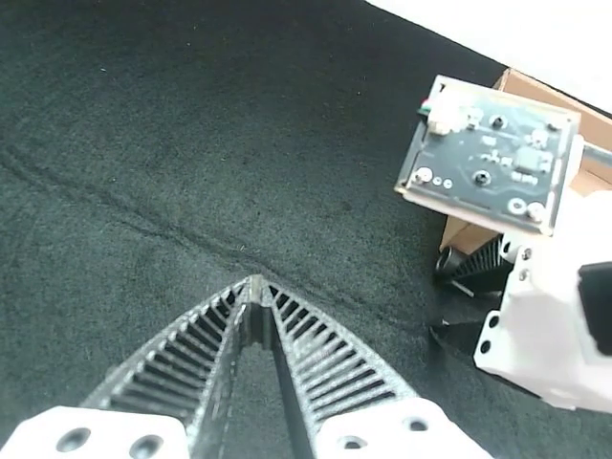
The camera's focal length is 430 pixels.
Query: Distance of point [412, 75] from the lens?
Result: Point [412, 75] sits about 0.316 metres away.
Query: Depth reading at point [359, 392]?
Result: Roughly 0.087 metres.
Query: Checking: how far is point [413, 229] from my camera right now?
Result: The depth is 0.238 metres.
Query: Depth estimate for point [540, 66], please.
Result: Point [540, 66] sits about 0.397 metres away.
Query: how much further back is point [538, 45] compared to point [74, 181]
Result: By about 0.187 metres.
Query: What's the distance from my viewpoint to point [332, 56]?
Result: Its depth is about 0.302 metres.
